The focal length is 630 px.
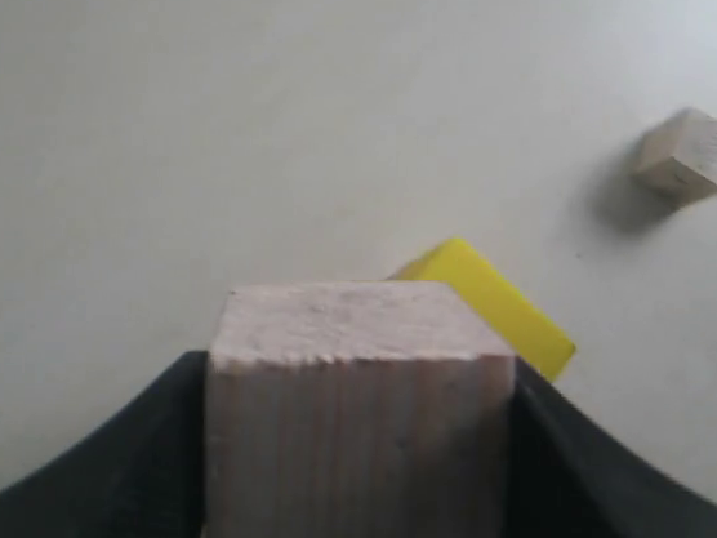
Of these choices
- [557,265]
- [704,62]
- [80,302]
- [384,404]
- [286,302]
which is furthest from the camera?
[704,62]

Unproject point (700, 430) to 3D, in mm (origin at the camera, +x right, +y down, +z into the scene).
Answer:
(205, 96, 393)

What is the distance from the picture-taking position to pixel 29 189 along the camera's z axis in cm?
34.7

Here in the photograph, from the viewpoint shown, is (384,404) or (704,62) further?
(704,62)

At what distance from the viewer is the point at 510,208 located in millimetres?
394

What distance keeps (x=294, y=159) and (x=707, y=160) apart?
0.24 m

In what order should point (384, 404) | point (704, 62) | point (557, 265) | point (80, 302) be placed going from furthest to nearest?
1. point (704, 62)
2. point (557, 265)
3. point (80, 302)
4. point (384, 404)

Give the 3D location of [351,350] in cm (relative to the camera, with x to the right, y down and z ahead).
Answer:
(-0.1, 1.2, 9.7)

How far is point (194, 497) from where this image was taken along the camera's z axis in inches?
4.03

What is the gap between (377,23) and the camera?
0.40 m

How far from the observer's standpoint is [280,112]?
378 millimetres

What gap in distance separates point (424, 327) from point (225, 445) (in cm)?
3.7

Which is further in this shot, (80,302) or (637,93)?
(637,93)

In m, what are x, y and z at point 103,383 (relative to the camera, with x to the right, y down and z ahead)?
(-0.134, 0.060, 0.340)

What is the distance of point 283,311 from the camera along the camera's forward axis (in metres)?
0.12

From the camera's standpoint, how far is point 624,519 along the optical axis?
0.07 metres

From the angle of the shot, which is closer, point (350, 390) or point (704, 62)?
point (350, 390)

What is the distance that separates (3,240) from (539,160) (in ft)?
1.04

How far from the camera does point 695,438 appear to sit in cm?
39.2

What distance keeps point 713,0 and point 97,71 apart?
0.42 m

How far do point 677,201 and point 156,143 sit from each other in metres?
0.33

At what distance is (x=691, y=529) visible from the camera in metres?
0.07

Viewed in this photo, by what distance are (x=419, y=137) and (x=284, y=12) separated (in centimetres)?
11.5
